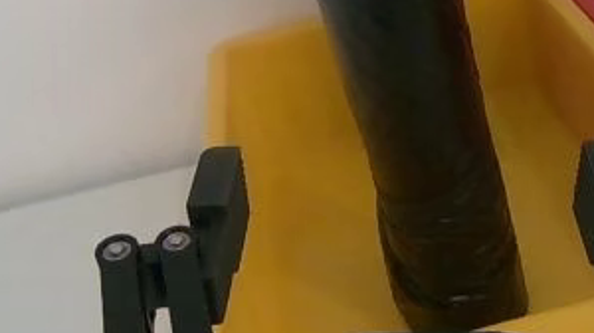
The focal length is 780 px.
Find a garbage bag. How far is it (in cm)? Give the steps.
Location: (420, 125)
Opposite edges: (361, 133), (482, 102)
Span in the image = √((482 − 361)² + (133 − 102)²) = 125 px
Real span ≈ 4.1 cm
Distance = focal length × real span ÷ span in the image = 780 × 4.1 ÷ 125 = 25.6 cm
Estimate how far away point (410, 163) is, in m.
0.255
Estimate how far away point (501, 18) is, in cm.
42.7
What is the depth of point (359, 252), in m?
0.369
